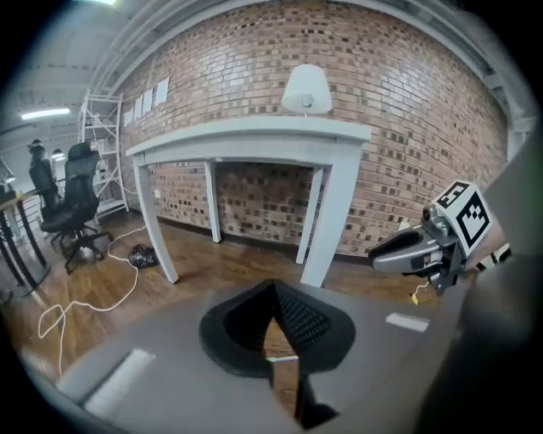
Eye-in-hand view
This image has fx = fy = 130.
> What is the true 3D distance from pixel (x=380, y=225) to pixel (x=266, y=195)? [centimetres] Answer in JSON.
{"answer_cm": 86.6}
> Does pixel (x=272, y=193) or pixel (x=169, y=218) sit farther from the camera? Answer in JSON.
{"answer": "pixel (x=169, y=218)"}
> Guess how far pixel (x=271, y=243) is from the lens. [centimetres] Answer in JSON.
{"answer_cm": 101.9}
> Could you tell me how far apart pixel (x=155, y=237) and pixel (x=159, y=165) really are? [centimetres] Answer in JSON.
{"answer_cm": 100.2}
> Determine the distance from pixel (x=272, y=193) to pixel (x=271, y=243). [centimetres] Answer in JSON.
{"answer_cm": 40.5}
> Which is farther from the spot the photo was taken from, pixel (x=380, y=225) or pixel (x=155, y=237)? Answer in JSON.
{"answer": "pixel (x=380, y=225)"}
> Tell me: pixel (x=159, y=165) or pixel (x=266, y=195), which is nearer the camera? Answer in JSON.
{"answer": "pixel (x=266, y=195)"}
